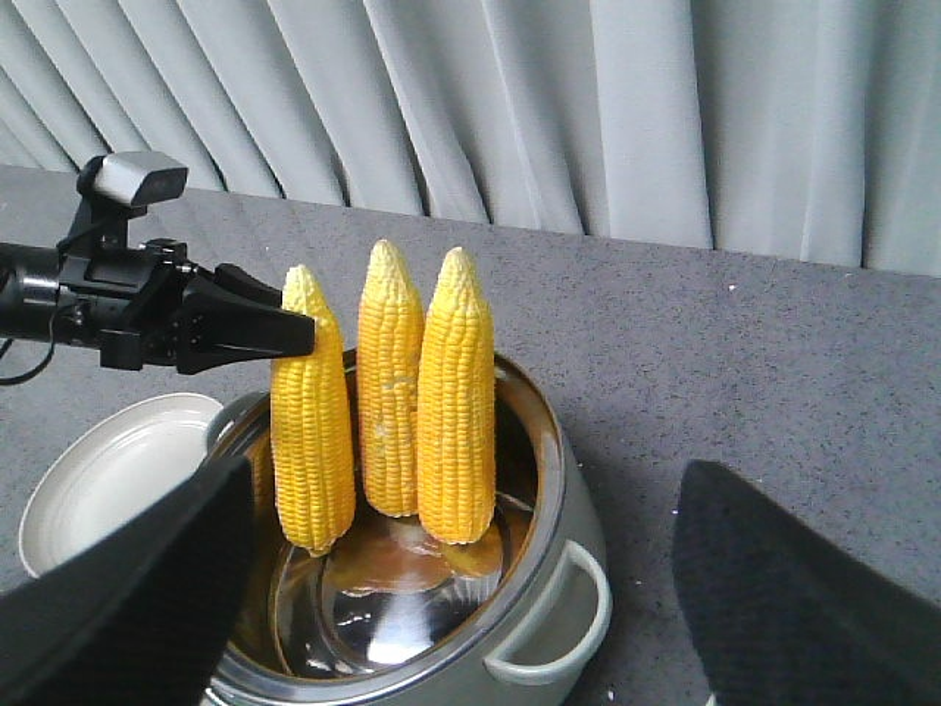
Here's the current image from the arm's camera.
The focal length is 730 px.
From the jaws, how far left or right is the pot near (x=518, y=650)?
2.4 cm to the right
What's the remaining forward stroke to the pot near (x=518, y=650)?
16.2 cm
